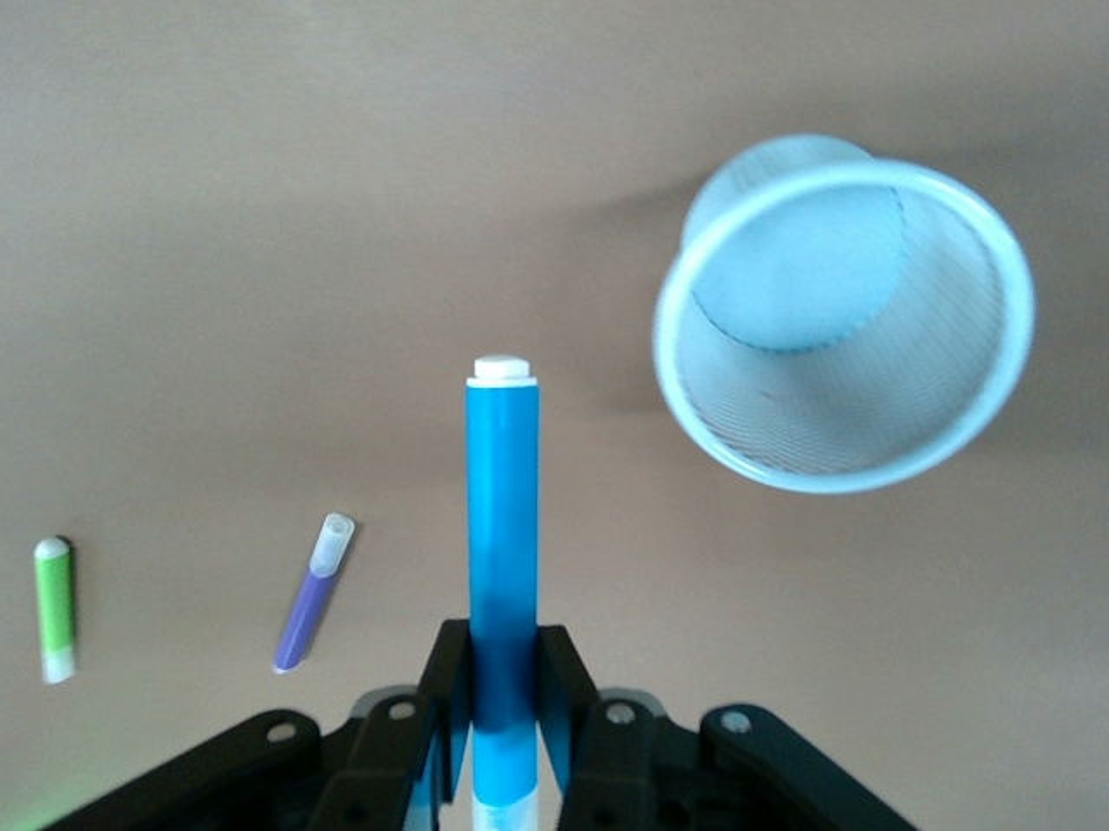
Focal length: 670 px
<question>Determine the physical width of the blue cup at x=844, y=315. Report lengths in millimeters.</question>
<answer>91 millimeters.</answer>
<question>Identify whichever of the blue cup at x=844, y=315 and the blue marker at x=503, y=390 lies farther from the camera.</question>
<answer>The blue cup.</answer>
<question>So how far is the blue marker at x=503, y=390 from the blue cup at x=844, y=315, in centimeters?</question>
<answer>17.6 centimeters.</answer>
